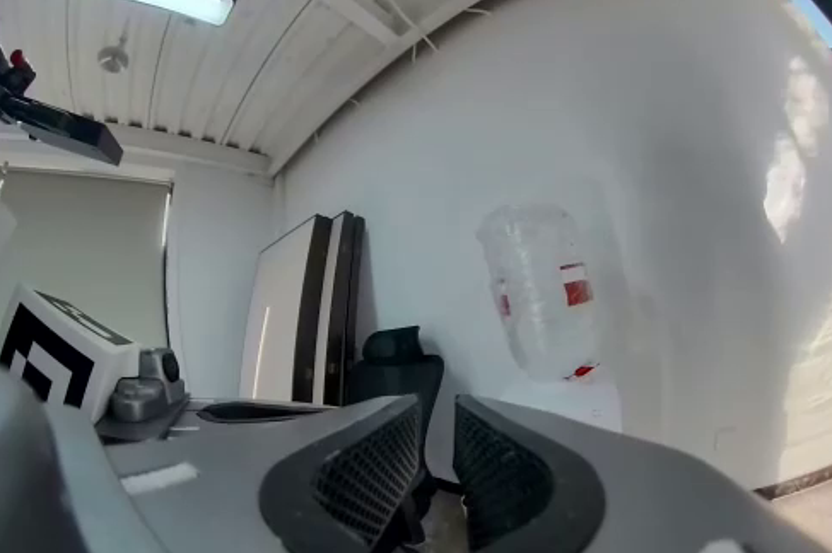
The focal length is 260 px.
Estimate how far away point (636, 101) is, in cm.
76.4
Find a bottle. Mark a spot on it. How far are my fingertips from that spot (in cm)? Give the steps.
Where the fingertips would meet: pixel (426, 395), depth ≈ 10.7 cm
Bottle: pixel (540, 285), depth ≈ 59.6 cm
Forward = object depth − fingertip depth = 59.6 − 10.7 = 48.9 cm
Right of the fingertips ≈ 24.2 cm
Down from the fingertips ≈ -2.6 cm
Distance = √(forward² + right² + down²) = √(48.9² + 24.2² + (-2.6)²) = 54.6 cm
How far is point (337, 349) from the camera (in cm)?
123.1
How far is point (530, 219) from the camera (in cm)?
60.2
